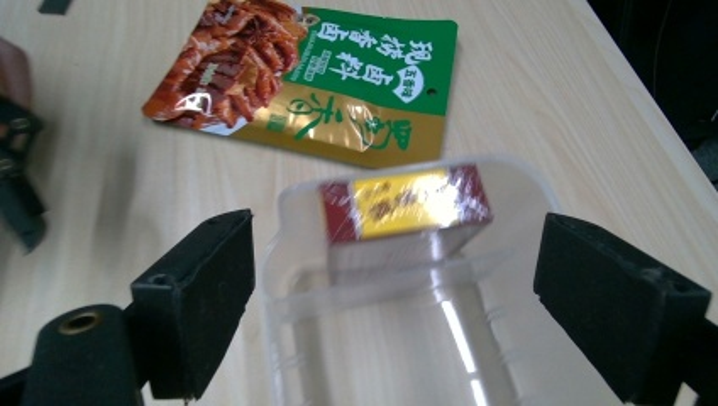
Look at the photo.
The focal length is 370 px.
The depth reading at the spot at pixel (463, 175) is 135 mm.
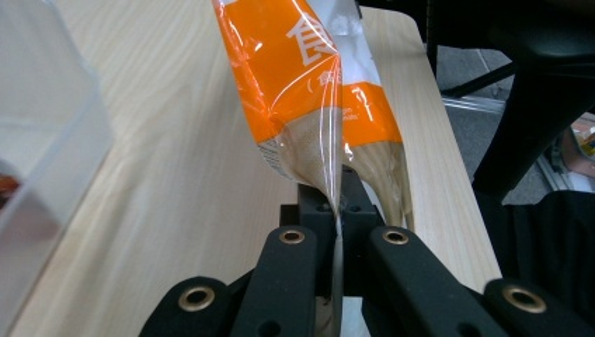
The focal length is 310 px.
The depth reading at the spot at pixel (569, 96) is 297 mm.
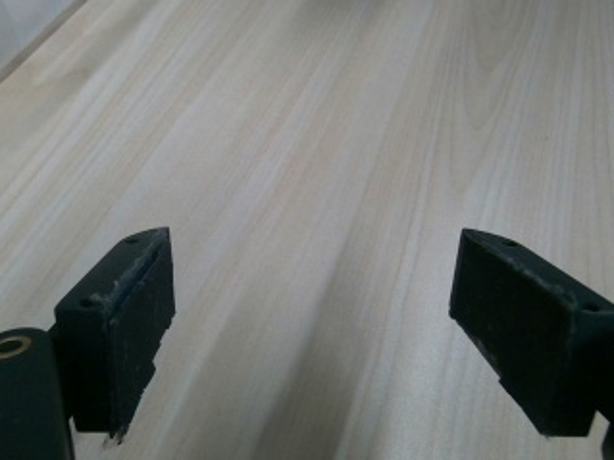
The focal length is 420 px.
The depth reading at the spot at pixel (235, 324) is 135 mm.
